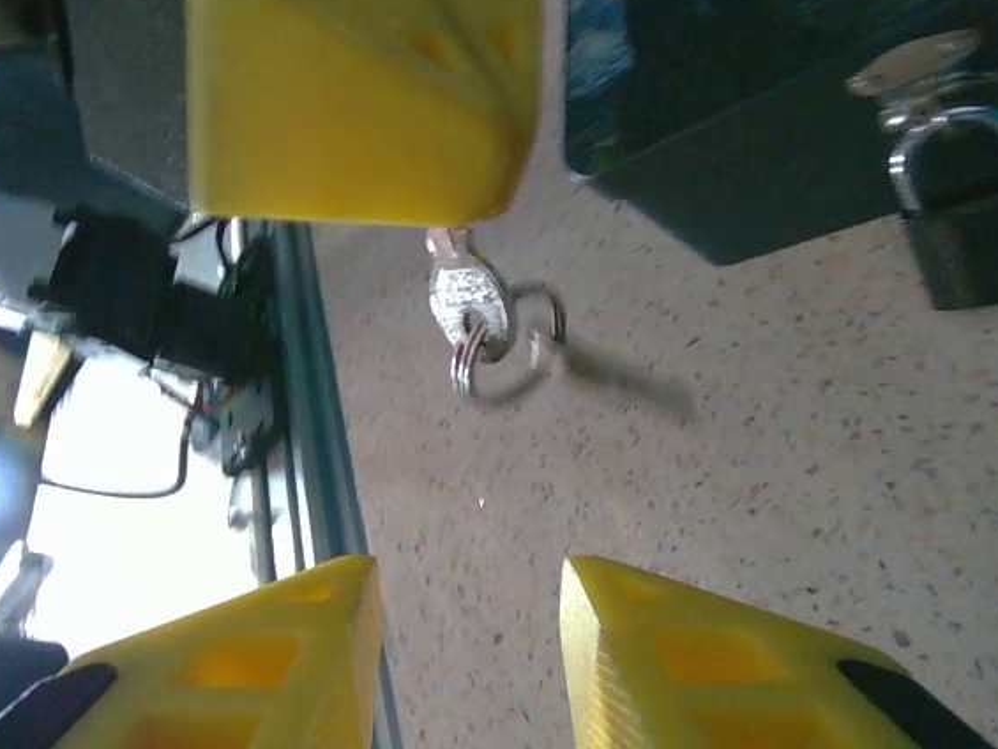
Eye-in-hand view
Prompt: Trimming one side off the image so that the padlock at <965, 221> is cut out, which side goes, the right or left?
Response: right

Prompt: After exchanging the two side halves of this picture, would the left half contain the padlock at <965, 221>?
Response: yes

